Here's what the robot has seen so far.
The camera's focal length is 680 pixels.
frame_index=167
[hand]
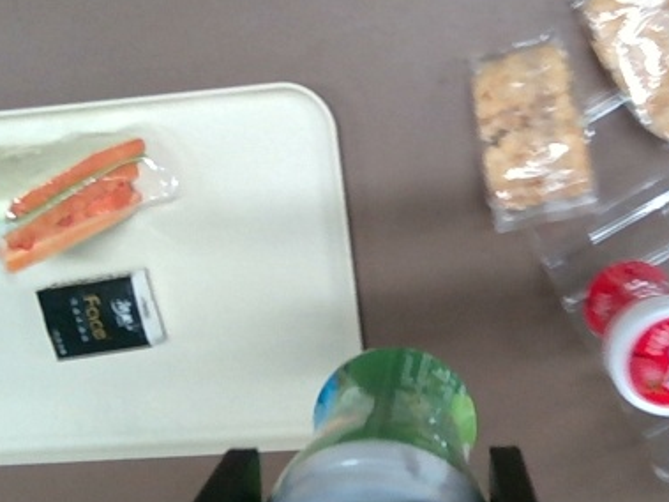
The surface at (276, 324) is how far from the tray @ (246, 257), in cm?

Just about 5.4 cm.

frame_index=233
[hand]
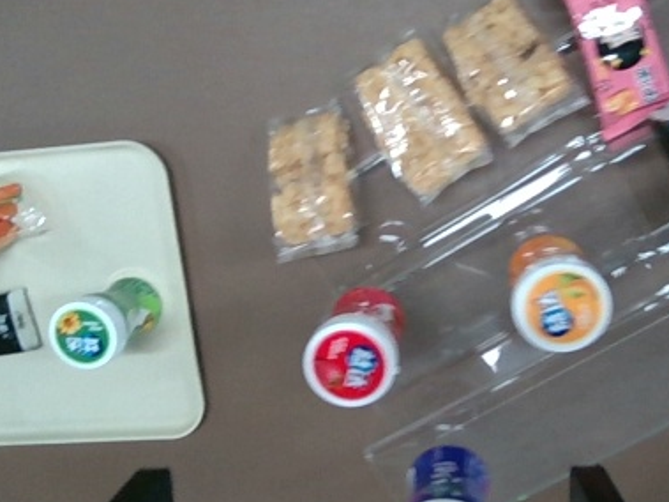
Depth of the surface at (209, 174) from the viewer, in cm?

The camera is 58.5 cm from the surface at (209, 174).

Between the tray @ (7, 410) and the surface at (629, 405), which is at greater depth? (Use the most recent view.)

It would be the tray @ (7, 410).

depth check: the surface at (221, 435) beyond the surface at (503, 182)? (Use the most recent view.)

yes

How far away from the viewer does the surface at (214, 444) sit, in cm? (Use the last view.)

About 64.1 cm from the camera.

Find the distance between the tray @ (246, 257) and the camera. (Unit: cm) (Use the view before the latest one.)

Roughly 49.8 cm from the viewpoint.

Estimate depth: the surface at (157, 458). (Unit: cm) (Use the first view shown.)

Looks like 55.5 cm.

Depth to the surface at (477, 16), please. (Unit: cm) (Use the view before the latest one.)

43.0 cm from the camera.

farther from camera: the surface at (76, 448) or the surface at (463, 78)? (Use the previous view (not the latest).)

The surface at (76, 448).

